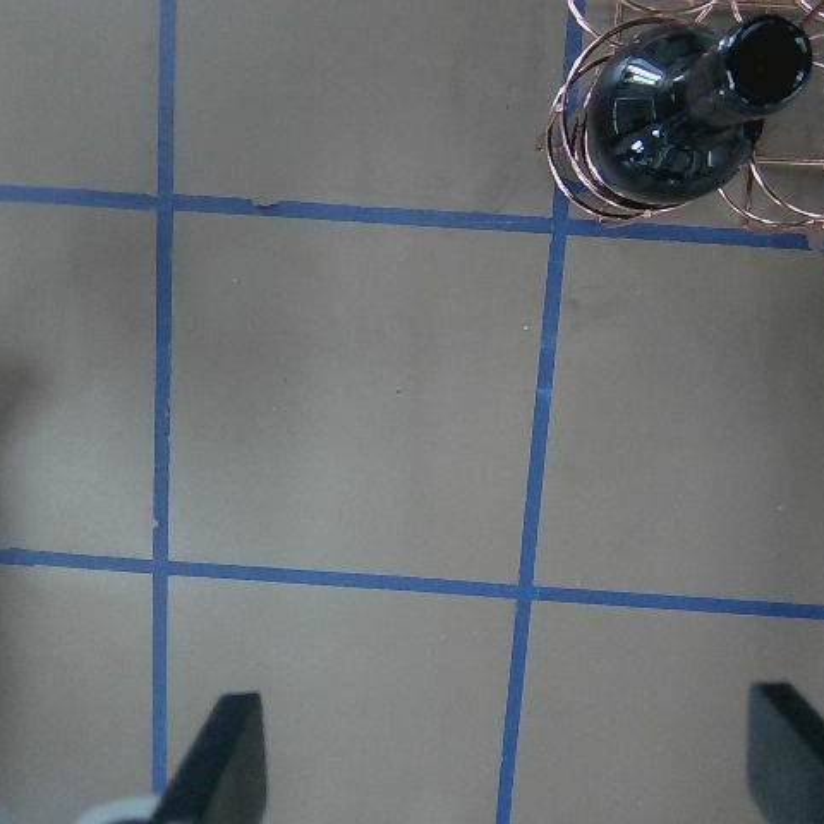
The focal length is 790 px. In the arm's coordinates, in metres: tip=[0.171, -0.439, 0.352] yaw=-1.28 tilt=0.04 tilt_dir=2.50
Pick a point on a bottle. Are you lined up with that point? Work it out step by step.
Bottle: pixel (680, 102)
Spot straight below the gripper: (480, 437)
Gap right in the image ≈ 0.070 m
Gap up in the image ≈ 0.153 m
Image right, in the arm's axes = (cos(yaw), sin(yaw)) = (cos(-1.28), sin(-1.28)) = (0.287, -0.958)
Image up, in the arm's axes = (-sin(yaw), cos(yaw)) = (0.958, 0.287)
Move = gap right * image right + gap up * image up = 0.070 * (0.287, -0.958) + 0.153 * (0.958, 0.287) = (0.167, -0.023) m
New position = tip + move = (0.171, -0.439) + (0.167, -0.023) = (0.338, -0.462) m
Length of the move = sqrt(0.167^2 + (-0.023)^2) = 0.169 m
Lined up (within 0.02 m)? 0.169 >= 0.02, so no
